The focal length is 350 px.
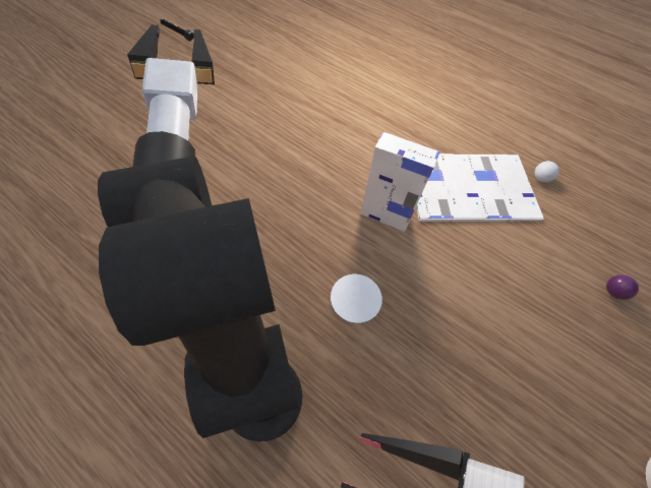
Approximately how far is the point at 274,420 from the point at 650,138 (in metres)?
1.020

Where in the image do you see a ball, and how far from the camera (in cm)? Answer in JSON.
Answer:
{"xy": [623, 287], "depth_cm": 58.3}

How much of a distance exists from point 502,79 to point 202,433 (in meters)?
1.014

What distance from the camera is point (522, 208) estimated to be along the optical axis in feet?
2.259

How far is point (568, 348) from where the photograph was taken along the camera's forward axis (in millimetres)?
565

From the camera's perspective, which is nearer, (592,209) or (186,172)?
(186,172)

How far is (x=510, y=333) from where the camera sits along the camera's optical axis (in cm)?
57.3

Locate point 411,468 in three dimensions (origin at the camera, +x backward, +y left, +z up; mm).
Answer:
(-475, -116, -304)

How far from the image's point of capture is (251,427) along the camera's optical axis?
0.460 metres

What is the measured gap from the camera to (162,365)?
0.526 metres

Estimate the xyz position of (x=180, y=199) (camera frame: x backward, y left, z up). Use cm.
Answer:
(-28.3, 11.7, 3.6)

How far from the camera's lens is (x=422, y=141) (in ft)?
2.566

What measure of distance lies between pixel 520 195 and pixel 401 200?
28.6 centimetres

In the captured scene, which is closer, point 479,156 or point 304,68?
point 479,156

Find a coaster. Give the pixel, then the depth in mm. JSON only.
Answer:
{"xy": [356, 298], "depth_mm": 588}

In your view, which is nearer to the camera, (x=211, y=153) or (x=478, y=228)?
(x=478, y=228)

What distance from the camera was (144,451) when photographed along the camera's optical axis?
47.1cm

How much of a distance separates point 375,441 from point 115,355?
0.403 meters

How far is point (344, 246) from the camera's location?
0.641 m

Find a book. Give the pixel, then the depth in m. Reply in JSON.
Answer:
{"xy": [478, 190], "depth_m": 0.707}

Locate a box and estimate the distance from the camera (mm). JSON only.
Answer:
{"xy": [397, 180], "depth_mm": 561}
